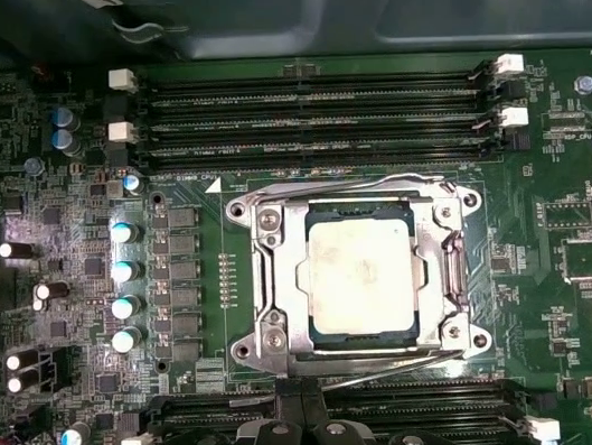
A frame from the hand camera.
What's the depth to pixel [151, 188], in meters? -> Roughly 0.176 m from the viewpoint.
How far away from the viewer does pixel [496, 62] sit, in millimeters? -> Roughly 174 mm from the viewpoint.
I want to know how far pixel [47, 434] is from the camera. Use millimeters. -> Roughly 166 mm from the viewpoint.
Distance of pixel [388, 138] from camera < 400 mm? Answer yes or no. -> Yes
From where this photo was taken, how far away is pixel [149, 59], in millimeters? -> 180 mm.
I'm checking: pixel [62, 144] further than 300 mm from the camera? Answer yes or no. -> No
